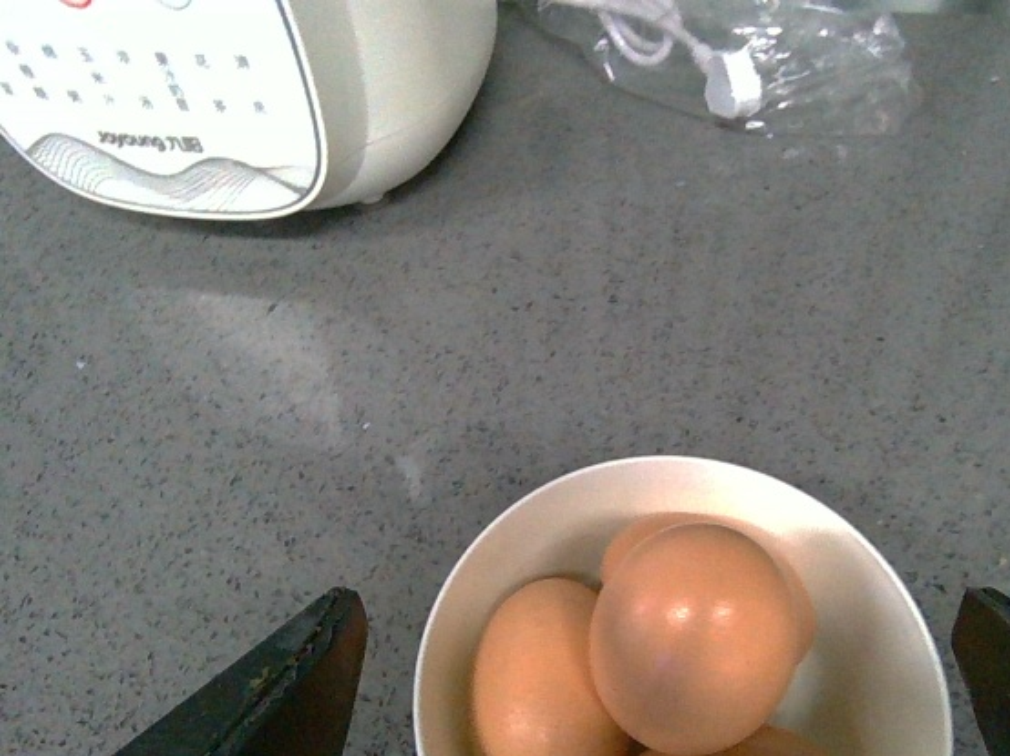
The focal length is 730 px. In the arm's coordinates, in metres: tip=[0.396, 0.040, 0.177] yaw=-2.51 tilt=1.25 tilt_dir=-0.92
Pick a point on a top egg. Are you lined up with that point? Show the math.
Top egg: at (699, 638)
Where the gripper would land if lowered straight down: (638, 748)
Error right in the image ≈ 0.011 m
Error up in the image ≈ 0.012 m
Image right, in the arm's axes = (cos(yaw), sin(yaw)) = (cos(-2.51), sin(-2.51)) = (-0.807, -0.590)
Image up, in the arm's axes = (-sin(yaw), cos(yaw)) = (0.590, -0.807)
Move = error right × image right + error up × image up = 0.011 × (-0.807, -0.590) + 0.012 × (0.590, -0.807) = (-0.002, -0.016) m
Target = tip + move = (0.396, 0.040) + (-0.002, -0.016) = (0.394, 0.024) m
Length of the move = √((-0.002)² + (-0.016)²) = 0.016 m
Lined up (within 0.02 m)? 0.016 < 0.02, so yes
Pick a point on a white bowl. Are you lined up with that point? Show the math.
White bowl: at (903, 682)
Where the gripper would land if lowered straight down: (638, 748)
Error right in the image ≈ 0.061 m
Error up in the image ≈ 0.020 m
Image right, in the arm's axes = (cos(yaw), sin(yaw)) = (cos(-2.51), sin(-2.51)) = (-0.807, -0.590)
Image up, in the arm's axes = (-sin(yaw), cos(yaw)) = (0.590, -0.807)
Move = error right × image right + error up × image up = 0.061 × (-0.807, -0.590) + 0.020 × (0.590, -0.807) = (-0.037, -0.052) m
Target = tip + move = (0.396, 0.040) + (-0.037, -0.052) = (0.359, -0.012) m
Length of the move = √((-0.037)² + (-0.052)²) = 0.064 m
Lined up (within 0.02 m)? 0.064 ≥ 0.02, so no
